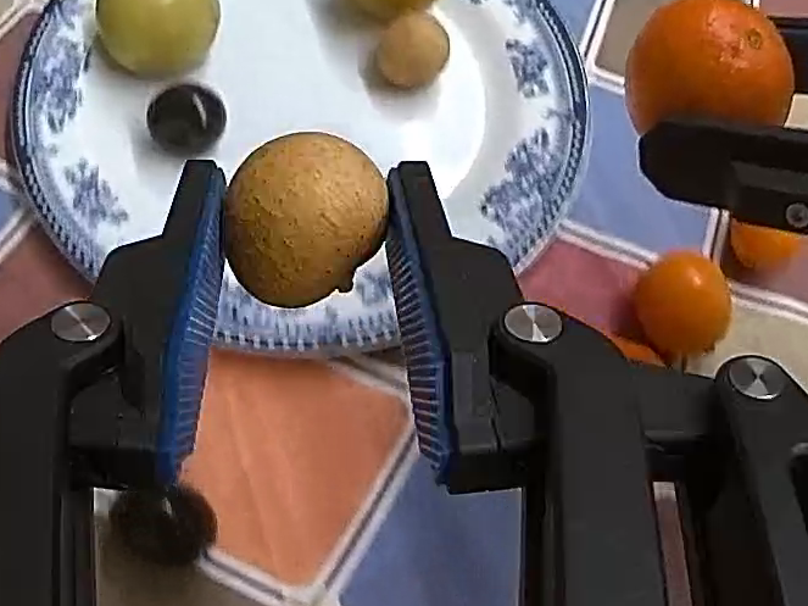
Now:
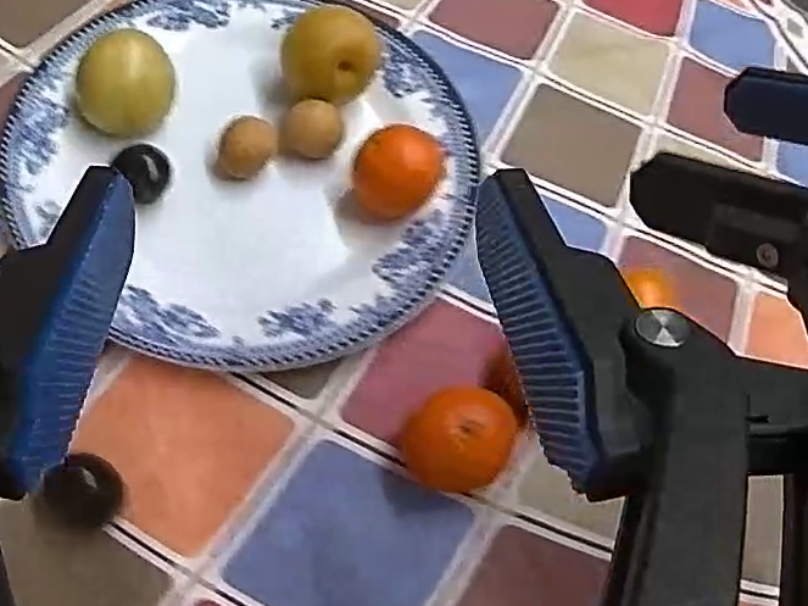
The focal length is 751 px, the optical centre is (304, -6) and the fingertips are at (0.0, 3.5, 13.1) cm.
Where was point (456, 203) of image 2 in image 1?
[562, 120]
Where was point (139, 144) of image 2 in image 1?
[182, 84]
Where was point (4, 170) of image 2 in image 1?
[21, 130]
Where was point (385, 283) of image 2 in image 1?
[496, 224]
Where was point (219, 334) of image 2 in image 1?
[308, 310]
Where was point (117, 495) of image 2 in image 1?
[205, 523]
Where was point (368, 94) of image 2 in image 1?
[442, 1]
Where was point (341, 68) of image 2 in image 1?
out of view
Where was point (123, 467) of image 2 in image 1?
[210, 489]
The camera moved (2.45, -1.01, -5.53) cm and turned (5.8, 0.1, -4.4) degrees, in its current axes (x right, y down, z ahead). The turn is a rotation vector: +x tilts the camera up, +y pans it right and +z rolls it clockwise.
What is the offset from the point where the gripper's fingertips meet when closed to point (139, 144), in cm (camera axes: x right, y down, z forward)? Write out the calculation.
Match in image 1: (182, 84)
Lens distortion: too large to triangulate
Estimated depth ~ 31.3 cm
Right of the camera ~ -7.1 cm
Down from the camera ~ 6.5 cm
Offset = (right, down, depth) - fingertips = (-7.1, 6.5, 31.3) - (0.0, 3.5, 13.1) = (-7.1, 3.0, 18.2) cm
Is that point where the fingertips would close? no
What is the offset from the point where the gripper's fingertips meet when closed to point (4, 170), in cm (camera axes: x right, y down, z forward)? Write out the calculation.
Match in image 1: (21, 130)
Lens distortion: too large to triangulate
Estimated depth ~ 30.6 cm
Right of the camera ~ -13.3 cm
Down from the camera ~ 7.8 cm
Offset = (right, down, depth) - fingertips = (-13.3, 7.8, 30.6) - (0.0, 3.5, 13.1) = (-13.3, 4.3, 17.5) cm
Is that point where the fingertips would close? no
